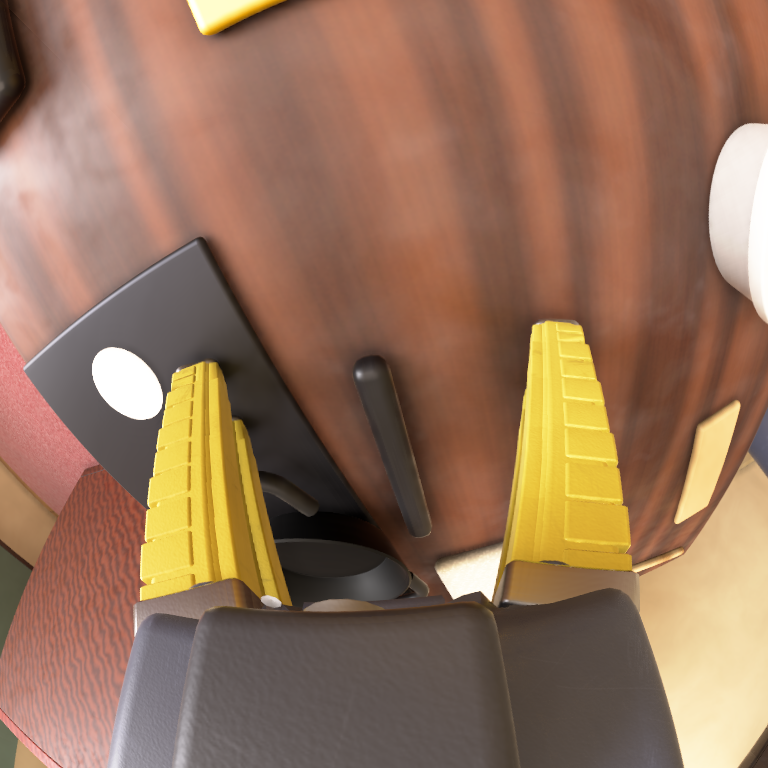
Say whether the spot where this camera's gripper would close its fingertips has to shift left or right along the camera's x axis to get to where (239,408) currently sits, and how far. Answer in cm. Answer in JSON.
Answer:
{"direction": "left", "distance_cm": 6.2}

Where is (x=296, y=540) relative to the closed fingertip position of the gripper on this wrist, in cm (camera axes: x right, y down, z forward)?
(-4.2, 8.0, 2.2)

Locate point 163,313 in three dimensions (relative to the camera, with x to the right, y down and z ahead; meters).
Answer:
(-0.088, -0.028, 0.125)

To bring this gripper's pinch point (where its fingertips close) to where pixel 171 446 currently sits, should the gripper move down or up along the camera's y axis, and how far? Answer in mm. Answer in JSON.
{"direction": "down", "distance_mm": 19}

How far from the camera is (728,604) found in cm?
103.2

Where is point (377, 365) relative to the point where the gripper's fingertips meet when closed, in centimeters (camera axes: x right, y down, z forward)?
(0.0, -0.6, -1.0)

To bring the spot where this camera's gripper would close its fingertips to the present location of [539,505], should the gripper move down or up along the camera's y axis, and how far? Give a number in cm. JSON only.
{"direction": "down", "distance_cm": 2.5}

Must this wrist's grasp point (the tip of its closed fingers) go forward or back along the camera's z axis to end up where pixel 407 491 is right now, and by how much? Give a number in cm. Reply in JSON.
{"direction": "forward", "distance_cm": 3.1}

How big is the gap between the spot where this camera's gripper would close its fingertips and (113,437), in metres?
0.153

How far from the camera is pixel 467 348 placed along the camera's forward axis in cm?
14.7

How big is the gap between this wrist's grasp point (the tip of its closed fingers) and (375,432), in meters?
0.023

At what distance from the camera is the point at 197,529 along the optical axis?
6.8 cm

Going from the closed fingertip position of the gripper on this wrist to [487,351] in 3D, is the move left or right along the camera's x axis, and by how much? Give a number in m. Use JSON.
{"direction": "right", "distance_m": 0.046}

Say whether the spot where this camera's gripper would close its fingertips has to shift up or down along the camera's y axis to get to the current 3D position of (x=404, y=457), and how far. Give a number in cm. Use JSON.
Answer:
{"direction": "down", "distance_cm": 3.5}

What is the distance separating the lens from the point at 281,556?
0.226 metres

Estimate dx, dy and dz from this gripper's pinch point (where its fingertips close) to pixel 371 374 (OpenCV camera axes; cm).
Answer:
(-0.2, -0.3, -1.0)

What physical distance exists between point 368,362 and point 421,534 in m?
0.122

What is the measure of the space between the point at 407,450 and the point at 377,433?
0.061 feet

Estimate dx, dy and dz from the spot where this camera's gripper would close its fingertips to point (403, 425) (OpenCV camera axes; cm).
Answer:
(1.1, 1.9, 1.1)
